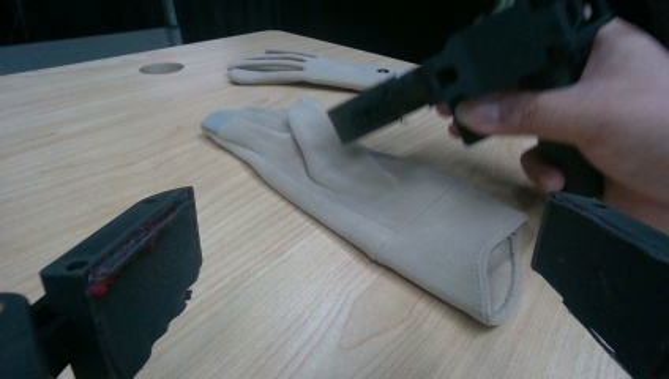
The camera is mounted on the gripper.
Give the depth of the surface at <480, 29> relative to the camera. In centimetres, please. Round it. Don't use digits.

fifteen centimetres

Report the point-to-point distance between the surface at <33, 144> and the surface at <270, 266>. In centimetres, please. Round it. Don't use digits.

twenty-two centimetres

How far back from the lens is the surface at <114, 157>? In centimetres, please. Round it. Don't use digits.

twenty-four centimetres

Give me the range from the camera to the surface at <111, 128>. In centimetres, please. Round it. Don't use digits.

twenty-eight centimetres

